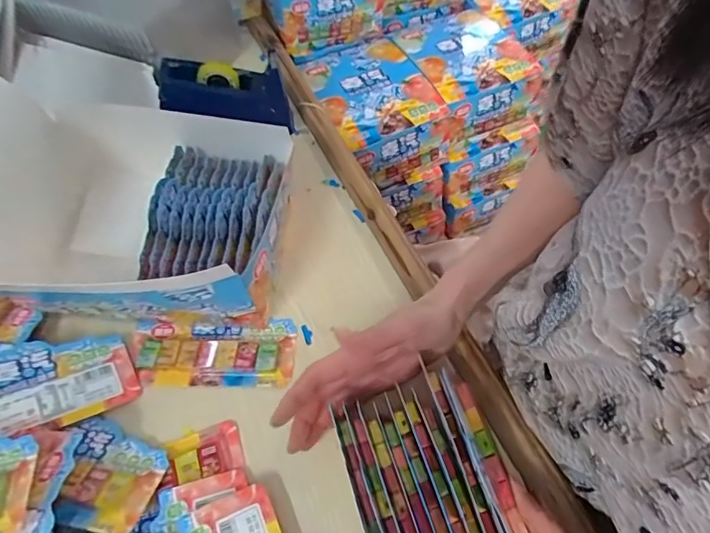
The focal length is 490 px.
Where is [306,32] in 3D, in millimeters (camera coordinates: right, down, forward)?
(-67, -327, 694)

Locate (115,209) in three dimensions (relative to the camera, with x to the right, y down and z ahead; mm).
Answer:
(-240, -57, 510)

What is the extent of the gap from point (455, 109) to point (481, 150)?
0.326 ft

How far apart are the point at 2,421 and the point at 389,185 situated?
1.588 feet

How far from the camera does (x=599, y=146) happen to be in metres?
0.29

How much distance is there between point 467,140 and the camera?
0.70 meters

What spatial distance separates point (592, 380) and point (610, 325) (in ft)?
0.22

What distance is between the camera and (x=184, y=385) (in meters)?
0.43

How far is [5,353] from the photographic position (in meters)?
0.42

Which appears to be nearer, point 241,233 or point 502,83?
point 241,233

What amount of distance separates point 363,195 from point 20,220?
1.073 feet

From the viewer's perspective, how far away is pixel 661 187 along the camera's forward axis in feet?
0.61

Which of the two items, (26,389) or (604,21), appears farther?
(26,389)

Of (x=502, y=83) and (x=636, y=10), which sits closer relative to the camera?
(x=636, y=10)

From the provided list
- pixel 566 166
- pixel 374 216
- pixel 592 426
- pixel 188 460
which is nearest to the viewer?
pixel 592 426

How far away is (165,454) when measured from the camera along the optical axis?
1.278 feet

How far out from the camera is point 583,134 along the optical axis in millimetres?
294

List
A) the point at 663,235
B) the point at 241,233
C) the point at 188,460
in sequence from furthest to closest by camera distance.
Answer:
the point at 241,233 > the point at 188,460 > the point at 663,235

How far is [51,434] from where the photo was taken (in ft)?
1.22

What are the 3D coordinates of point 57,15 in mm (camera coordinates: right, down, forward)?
(-318, -270, 548)

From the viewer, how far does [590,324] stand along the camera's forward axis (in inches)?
8.96

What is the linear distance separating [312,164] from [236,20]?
0.32 metres

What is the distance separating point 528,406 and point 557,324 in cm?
12.6
